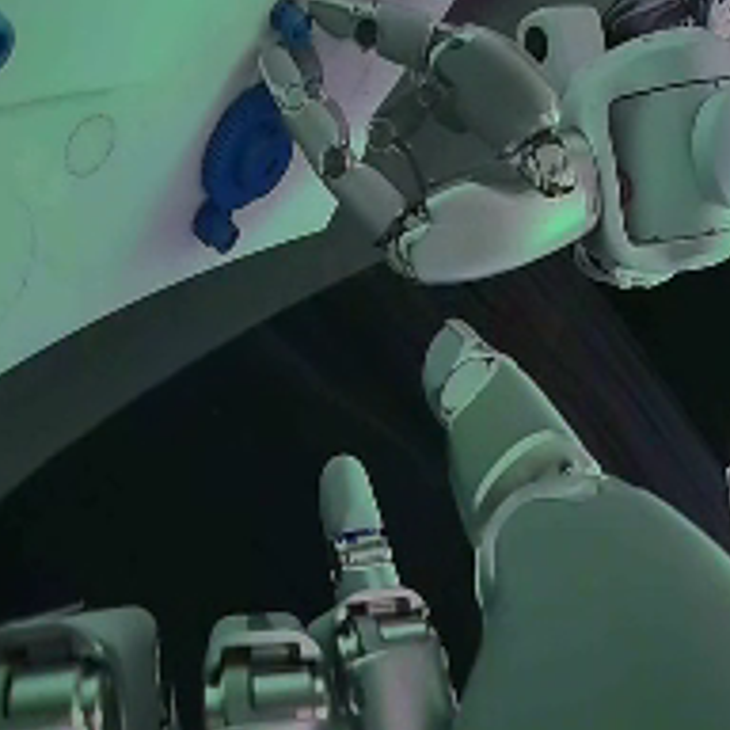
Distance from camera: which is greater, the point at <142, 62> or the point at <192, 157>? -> point at <192, 157>
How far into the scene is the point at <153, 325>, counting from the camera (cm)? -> 36.0
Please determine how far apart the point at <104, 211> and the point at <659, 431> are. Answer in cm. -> 217.3
